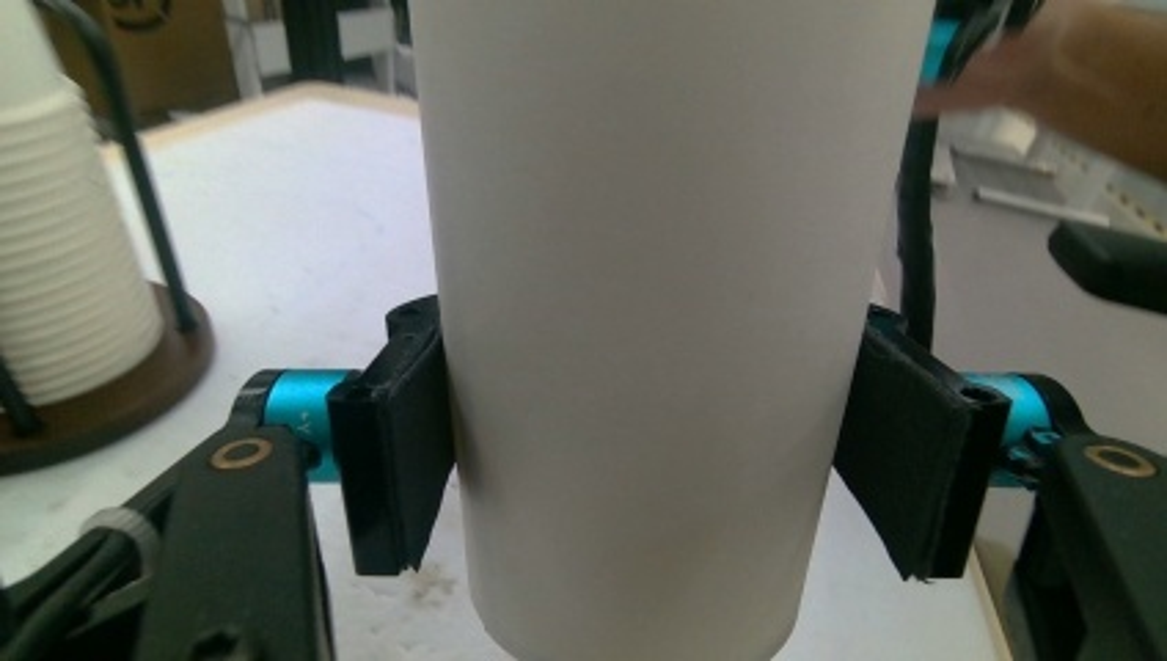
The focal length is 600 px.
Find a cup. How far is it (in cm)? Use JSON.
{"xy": [648, 318], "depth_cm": 6.5}
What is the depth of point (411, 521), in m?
0.080
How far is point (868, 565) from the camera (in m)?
0.206
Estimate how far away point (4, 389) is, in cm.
18.4
